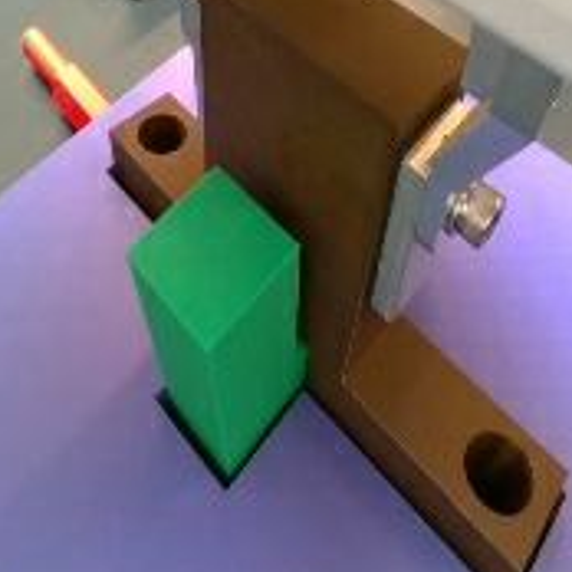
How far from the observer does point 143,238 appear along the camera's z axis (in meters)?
0.121

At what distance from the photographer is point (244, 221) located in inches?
4.88

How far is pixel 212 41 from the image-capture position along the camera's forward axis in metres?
0.136

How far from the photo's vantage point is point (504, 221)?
199 mm

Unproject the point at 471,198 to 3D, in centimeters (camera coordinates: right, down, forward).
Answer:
(4.0, -1.4, 11.2)

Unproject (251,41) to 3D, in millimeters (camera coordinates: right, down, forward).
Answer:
(-8, -44, 125)

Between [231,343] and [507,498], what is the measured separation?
0.102m

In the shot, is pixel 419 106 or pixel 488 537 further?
pixel 488 537

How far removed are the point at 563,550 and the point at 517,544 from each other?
0.79 inches

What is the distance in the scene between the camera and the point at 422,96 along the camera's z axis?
11.0 cm

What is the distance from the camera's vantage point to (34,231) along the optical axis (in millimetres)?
195

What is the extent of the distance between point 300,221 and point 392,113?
0.133ft

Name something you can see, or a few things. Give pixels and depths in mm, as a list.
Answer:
- green block (225, 327): 111 mm

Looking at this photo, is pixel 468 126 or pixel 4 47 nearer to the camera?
pixel 468 126

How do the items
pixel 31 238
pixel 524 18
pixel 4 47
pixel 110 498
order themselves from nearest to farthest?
pixel 524 18
pixel 110 498
pixel 31 238
pixel 4 47

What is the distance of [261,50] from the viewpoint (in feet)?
0.407

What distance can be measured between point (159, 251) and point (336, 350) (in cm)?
5.9

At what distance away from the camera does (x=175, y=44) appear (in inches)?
13.09
